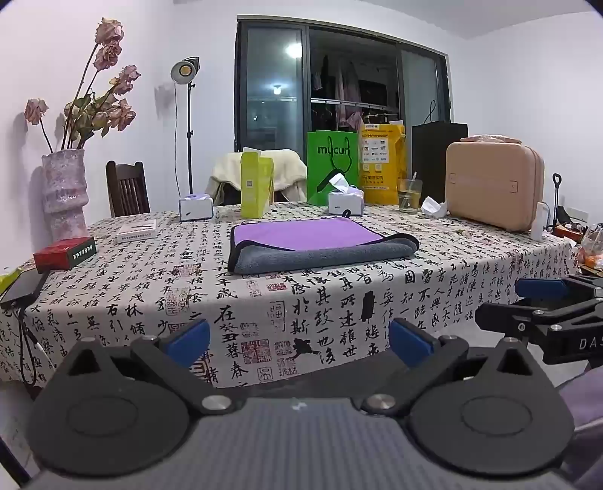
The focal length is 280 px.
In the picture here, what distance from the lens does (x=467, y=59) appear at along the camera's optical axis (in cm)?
237.3

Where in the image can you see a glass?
[409,196]

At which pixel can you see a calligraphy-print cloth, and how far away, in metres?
[339,302], 0.346 metres

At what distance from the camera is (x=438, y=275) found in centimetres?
38.3

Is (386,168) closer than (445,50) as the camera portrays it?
Yes

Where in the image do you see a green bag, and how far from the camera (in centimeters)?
[332,166], 96.1 centimeters

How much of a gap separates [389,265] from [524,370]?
341 millimetres

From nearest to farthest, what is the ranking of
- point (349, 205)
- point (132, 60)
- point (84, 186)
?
1. point (84, 186)
2. point (349, 205)
3. point (132, 60)

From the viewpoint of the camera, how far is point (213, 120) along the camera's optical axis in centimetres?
202.8

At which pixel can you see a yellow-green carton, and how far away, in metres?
(256, 185), 0.745 metres

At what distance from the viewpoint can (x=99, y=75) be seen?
0.732 metres

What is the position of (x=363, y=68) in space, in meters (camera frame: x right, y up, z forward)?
(0.855, 2.450, 3.130)

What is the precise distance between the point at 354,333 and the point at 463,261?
0.722 ft

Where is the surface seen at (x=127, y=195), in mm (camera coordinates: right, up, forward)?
(-827, 273, 1153)

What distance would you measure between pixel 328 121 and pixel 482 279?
3.318m

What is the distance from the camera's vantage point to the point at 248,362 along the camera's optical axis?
334 mm

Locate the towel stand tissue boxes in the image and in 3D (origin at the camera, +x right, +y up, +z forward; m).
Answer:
(196,207), at (-0.295, 0.126, 0.762)

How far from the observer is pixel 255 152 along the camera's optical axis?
72.1cm

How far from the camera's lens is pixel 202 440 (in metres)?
0.045

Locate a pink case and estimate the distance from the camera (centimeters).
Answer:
(494, 185), 61.7 centimeters

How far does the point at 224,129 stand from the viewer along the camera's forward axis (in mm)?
2085

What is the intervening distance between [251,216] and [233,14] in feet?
7.521

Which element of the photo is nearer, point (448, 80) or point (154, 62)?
point (154, 62)
